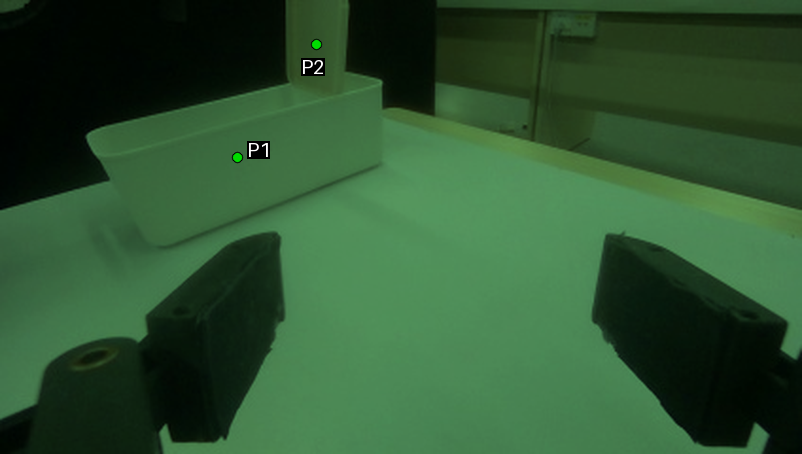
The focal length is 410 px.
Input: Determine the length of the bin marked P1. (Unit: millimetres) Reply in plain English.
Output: Around 257 millimeters, longest side.
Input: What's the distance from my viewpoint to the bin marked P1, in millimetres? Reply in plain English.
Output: 372 millimeters, roughly.
